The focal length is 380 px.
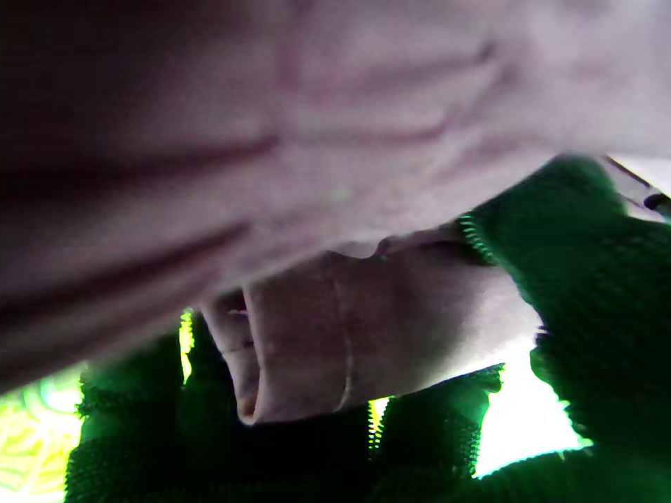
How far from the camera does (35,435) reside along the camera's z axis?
14.27 inches

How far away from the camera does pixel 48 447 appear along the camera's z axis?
0.361 metres

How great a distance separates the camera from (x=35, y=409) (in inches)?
14.78

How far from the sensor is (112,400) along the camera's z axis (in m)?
0.091
